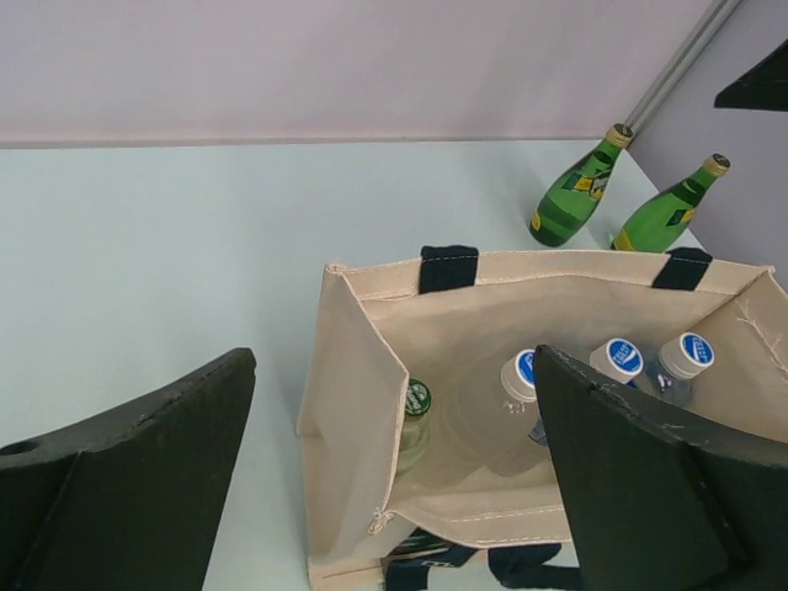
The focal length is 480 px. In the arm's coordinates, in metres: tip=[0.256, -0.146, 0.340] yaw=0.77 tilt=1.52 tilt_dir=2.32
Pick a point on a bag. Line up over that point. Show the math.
Bag: at (395, 320)
Where the gripper would land: (302, 542)
Gap right in the picture ~ 0.030 m
Gap up in the picture ~ 0.096 m
Picture right, in the arm's axes = (cos(yaw), sin(yaw)) = (cos(0.77), sin(0.77)) = (0.718, 0.696)
Picture up, in the arm's axes = (-sin(yaw), cos(yaw)) = (-0.696, 0.718)
Move = gap right * picture right + gap up * picture up = 0.030 * (0.718, 0.696) + 0.096 * (-0.696, 0.718) = (-0.045, 0.090) m
Target = tip + move = (0.256, -0.146) + (-0.045, 0.090) = (0.211, -0.056) m
Length of the move = sqrt((-0.045)**2 + 0.090**2) = 0.101 m
Already lined up (within 0.02 m)? 0.101 >= 0.02, so no
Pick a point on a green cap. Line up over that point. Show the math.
Green cap: at (416, 399)
Where the gripper would land: (302, 542)
Gap right in the picture ~ 0.054 m
Gap up in the picture ~ 0.062 m
Picture right, in the arm's axes = (cos(yaw), sin(yaw)) = (cos(0.77), sin(0.77)) = (0.718, 0.696)
Picture up, in the arm's axes = (-sin(yaw), cos(yaw)) = (-0.696, 0.718)
Move = gap right * picture right + gap up * picture up = 0.054 * (0.718, 0.696) + 0.062 * (-0.696, 0.718) = (-0.004, 0.082) m
Target = tip + move = (0.256, -0.146) + (-0.004, 0.082) = (0.252, -0.064) m
Length of the move = sqrt((-0.004)**2 + 0.082**2) = 0.082 m
Already lined up (within 0.02 m)? 0.082 >= 0.02, so no
